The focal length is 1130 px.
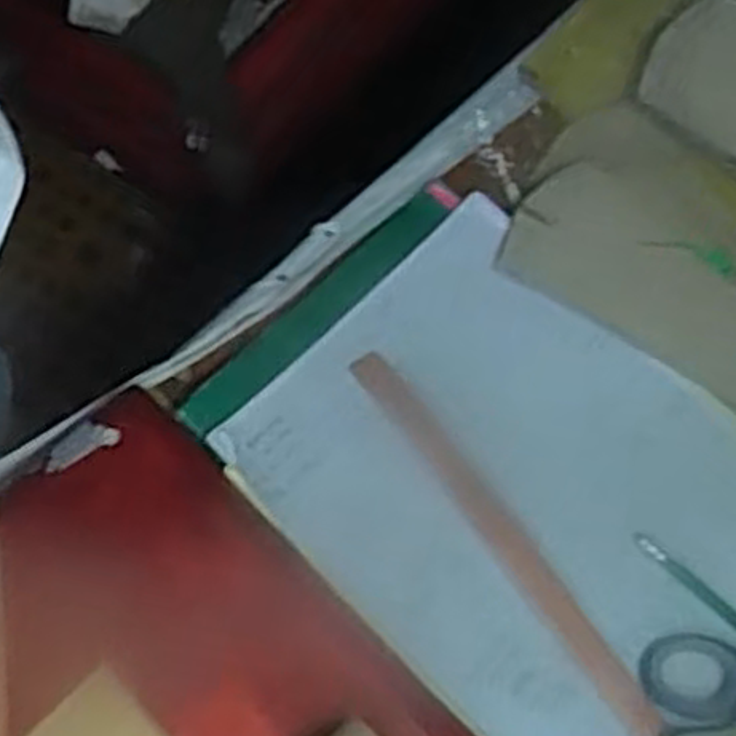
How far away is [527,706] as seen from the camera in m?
0.559

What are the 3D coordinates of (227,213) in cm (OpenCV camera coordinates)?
(-17.0, -18.6, 135.8)

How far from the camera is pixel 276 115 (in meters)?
1.318

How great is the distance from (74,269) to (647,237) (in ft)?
2.769

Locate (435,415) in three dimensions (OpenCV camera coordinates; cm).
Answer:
(3.6, 2.6, 60.6)

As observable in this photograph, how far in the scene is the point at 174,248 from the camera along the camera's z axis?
134.2cm

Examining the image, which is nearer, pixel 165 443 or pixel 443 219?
pixel 165 443

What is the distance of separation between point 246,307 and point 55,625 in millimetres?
200

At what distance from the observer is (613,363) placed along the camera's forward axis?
2.034 ft

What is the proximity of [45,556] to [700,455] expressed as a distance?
343mm

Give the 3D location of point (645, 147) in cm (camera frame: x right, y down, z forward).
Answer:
(16.2, -12.9, 66.5)

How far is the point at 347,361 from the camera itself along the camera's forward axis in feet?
1.987

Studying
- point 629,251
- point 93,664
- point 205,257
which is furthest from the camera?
point 205,257

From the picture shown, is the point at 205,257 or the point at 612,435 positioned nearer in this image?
the point at 612,435

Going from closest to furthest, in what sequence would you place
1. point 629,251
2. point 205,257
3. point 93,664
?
point 93,664 → point 629,251 → point 205,257

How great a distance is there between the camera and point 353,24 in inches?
53.04

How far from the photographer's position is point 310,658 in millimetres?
525

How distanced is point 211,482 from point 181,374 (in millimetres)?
76

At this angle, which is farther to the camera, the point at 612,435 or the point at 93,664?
the point at 612,435

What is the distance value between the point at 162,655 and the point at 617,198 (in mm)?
354

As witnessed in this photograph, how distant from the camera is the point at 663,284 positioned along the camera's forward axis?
0.636 m

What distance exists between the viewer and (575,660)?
0.572m

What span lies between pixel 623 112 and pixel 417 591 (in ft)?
1.017
